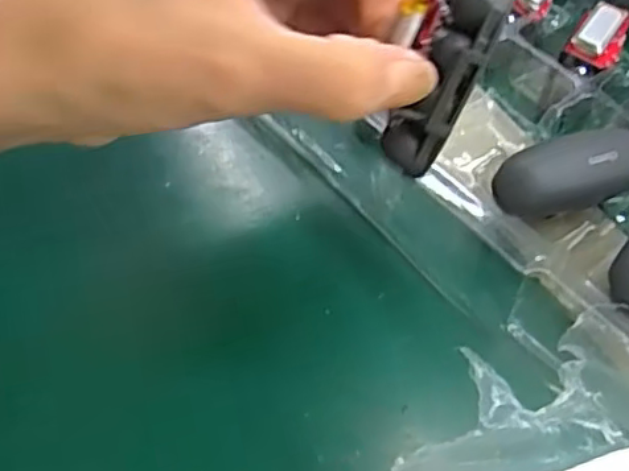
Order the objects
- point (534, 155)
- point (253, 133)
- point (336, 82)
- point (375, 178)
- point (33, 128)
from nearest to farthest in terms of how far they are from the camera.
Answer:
1. point (336, 82)
2. point (33, 128)
3. point (534, 155)
4. point (375, 178)
5. point (253, 133)

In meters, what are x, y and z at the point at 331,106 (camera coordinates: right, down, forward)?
(0.004, -0.033, 0.201)

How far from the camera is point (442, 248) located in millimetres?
295

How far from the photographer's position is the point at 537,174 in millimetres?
267

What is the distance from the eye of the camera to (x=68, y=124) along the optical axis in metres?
0.22

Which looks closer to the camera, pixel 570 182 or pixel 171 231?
pixel 570 182

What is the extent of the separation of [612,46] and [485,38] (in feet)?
0.46

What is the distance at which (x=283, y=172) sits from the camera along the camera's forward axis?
32.5 cm

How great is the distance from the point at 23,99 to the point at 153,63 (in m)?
0.04

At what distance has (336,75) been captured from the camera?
0.20m

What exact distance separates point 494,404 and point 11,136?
0.15 meters

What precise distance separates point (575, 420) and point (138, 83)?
14.5 centimetres

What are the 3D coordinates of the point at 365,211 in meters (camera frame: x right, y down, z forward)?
(0.019, -0.009, 0.299)

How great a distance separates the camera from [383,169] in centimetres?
30.0

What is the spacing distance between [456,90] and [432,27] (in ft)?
0.06

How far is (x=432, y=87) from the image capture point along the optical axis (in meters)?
0.22

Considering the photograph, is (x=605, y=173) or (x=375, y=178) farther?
(x=375, y=178)

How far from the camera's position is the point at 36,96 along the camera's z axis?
0.678 feet

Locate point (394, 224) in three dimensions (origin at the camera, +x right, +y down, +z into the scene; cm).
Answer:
(3.0, -0.4, 29.2)

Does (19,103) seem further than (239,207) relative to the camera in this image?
No

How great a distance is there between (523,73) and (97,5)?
0.21m

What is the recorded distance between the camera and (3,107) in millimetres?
210

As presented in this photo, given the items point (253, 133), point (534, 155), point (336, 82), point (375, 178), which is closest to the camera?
point (336, 82)
